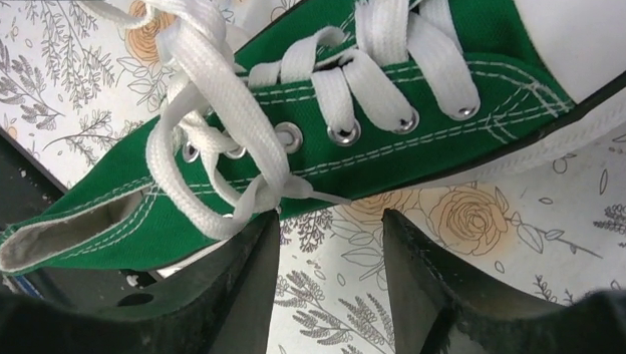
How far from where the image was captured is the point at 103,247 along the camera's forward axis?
6.63 inches

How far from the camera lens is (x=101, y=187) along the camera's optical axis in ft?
0.595

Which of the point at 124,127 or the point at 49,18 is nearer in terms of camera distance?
the point at 124,127

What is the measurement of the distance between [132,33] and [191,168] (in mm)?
137

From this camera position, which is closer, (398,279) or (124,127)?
(398,279)

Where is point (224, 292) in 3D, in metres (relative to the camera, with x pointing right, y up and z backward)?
(-0.017, -0.022, -0.083)

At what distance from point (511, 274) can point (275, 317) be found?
4.25 inches

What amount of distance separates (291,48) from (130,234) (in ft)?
0.297

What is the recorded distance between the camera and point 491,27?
0.118 metres

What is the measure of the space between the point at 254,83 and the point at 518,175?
0.101 m

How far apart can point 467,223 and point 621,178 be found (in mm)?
54

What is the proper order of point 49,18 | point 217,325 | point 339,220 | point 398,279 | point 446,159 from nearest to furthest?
point 217,325
point 398,279
point 446,159
point 339,220
point 49,18

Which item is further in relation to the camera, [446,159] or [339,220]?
[339,220]

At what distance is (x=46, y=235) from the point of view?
0.573ft

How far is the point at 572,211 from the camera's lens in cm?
14.9

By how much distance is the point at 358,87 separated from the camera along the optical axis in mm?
120

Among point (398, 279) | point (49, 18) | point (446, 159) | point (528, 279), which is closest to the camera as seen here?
point (398, 279)

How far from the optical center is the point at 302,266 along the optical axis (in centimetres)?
20.0

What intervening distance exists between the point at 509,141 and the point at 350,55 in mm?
54

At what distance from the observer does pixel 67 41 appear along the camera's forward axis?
0.868 feet

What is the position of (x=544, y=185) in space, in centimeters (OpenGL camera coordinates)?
(8.4, -0.3, -15.3)

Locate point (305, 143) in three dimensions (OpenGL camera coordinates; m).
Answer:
(-0.002, 0.010, -0.132)

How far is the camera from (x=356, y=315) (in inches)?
7.44
